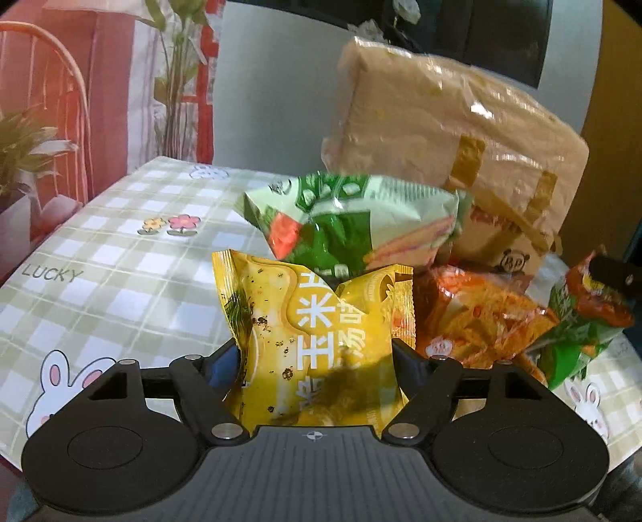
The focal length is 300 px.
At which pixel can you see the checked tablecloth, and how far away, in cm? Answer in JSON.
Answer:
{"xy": [120, 249], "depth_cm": 27.8}

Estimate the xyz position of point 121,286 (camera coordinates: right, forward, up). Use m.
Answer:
(-0.181, 0.238, -0.014)

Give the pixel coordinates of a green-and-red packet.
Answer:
[582,333]

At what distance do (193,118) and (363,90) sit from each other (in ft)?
2.05

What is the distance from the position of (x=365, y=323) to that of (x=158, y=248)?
26.1cm

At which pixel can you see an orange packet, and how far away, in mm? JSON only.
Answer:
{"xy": [481, 317], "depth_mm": 180}

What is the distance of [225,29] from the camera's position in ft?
2.66

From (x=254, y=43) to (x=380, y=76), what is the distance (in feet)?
3.58

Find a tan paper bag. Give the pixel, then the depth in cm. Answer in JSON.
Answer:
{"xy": [454, 133], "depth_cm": 22.6}

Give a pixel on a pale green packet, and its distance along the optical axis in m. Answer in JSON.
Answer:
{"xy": [353, 217], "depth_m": 0.182}

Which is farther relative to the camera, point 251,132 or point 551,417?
point 251,132

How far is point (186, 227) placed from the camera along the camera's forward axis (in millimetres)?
333

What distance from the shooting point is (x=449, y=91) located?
0.20 meters

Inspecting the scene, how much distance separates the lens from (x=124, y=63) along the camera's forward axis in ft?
1.13

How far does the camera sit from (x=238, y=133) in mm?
1158

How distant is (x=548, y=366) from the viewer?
0.640 ft

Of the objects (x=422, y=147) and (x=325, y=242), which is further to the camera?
(x=422, y=147)

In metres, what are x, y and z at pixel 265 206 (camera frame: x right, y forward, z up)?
(-0.031, 0.185, 0.041)

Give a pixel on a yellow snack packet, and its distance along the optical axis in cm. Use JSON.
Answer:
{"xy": [317, 333], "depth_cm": 11.5}

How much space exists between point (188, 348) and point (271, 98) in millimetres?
1259

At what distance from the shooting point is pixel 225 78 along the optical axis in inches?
37.56

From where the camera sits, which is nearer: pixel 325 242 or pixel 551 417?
pixel 551 417

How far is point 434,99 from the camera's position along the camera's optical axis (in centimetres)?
21.0
